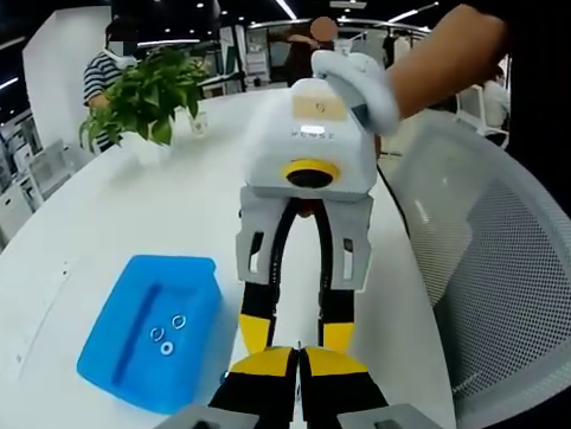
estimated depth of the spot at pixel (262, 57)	5.376 m
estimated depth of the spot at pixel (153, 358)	0.209 m
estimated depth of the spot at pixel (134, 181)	0.594 m
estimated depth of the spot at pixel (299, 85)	0.114 m
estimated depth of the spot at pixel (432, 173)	0.344 m
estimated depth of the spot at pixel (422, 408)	0.145 m
